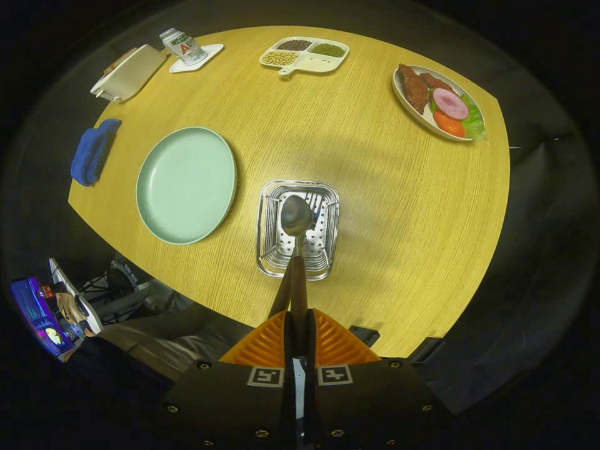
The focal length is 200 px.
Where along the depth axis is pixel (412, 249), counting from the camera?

27.9 cm

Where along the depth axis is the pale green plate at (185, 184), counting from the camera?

29.8 cm

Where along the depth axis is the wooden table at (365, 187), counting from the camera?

28.1 cm

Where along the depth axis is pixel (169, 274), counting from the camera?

31.8 cm

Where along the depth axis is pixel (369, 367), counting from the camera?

6.2 cm

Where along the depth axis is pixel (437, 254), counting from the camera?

27.5 cm

